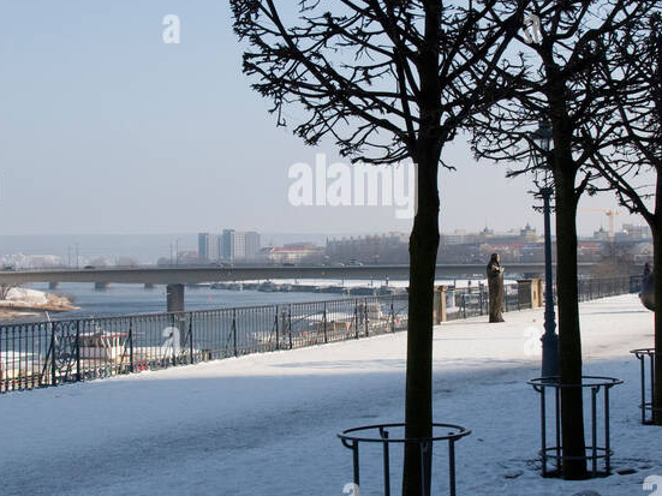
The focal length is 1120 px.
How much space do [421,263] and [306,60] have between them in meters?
1.59

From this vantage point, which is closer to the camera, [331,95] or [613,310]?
[331,95]

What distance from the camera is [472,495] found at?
33.3ft

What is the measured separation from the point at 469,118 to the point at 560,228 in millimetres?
3687

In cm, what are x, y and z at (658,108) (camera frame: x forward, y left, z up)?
(1312, -387, 165)

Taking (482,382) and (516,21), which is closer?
(516,21)

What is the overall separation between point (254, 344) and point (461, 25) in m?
24.6

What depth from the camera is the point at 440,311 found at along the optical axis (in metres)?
37.1

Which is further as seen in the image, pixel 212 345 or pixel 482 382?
pixel 212 345

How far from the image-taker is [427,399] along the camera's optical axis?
760 centimetres

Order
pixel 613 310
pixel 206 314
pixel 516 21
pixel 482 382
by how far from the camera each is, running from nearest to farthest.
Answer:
pixel 516 21 → pixel 482 382 → pixel 206 314 → pixel 613 310

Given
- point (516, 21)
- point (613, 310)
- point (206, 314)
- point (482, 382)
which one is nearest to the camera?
point (516, 21)

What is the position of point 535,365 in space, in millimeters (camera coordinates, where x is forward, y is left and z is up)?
(22823, -4182, -2405)

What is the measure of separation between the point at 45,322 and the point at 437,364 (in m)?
8.17

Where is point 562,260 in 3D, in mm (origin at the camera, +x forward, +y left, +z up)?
(11043, -2299, -117)

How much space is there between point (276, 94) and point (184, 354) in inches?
778

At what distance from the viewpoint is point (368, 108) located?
7.64 m

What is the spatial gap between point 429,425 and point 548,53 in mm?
4754

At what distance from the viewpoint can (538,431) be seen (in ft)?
45.6

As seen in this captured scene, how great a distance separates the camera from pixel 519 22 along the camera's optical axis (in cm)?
752

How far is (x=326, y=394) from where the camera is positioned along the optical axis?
1871 centimetres

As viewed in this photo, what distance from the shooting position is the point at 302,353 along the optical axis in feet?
91.0

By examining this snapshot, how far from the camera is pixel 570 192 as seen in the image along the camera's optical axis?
11263 millimetres
